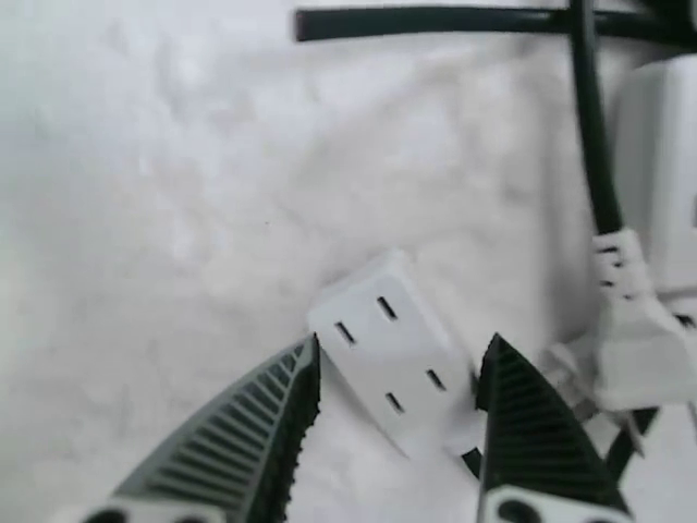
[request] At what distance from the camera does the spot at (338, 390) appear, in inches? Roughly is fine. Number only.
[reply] 5
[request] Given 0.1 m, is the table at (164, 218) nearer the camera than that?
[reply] no
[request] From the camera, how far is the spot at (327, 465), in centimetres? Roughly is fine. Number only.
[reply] 14
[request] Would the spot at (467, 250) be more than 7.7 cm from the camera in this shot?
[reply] yes
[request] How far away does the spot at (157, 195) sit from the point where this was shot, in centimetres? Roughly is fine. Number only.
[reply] 12
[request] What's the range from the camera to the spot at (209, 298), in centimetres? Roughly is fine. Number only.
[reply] 13
